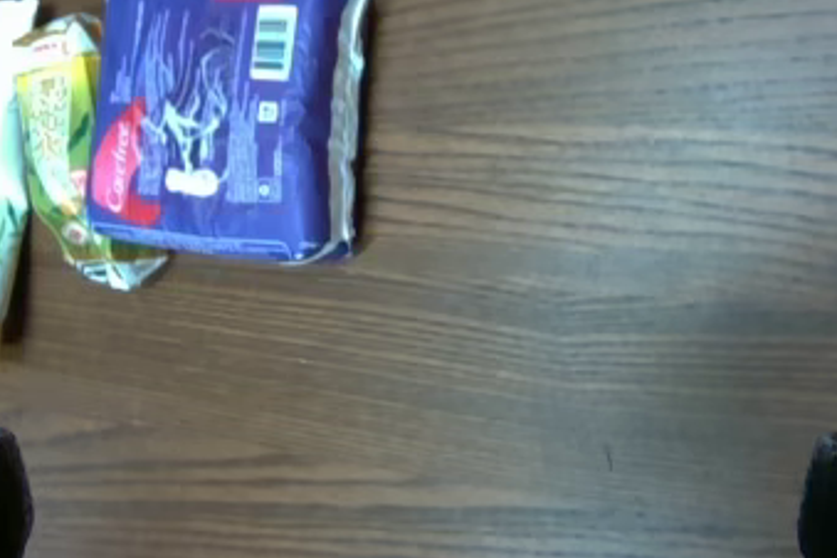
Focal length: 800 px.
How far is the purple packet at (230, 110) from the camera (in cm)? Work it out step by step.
Physical span ≈ 12.4 cm
Endpoints: (99, 102), (355, 118)
Span in pixels = √((355 − 99)² + (118 − 102)²) = 256 px
Distance from the camera = focal length × physical span ÷ span in pixels = 800 × 12.4 ÷ 256 = 38.8 cm
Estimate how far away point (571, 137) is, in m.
0.357
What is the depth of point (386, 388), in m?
0.385
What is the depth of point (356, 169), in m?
0.396
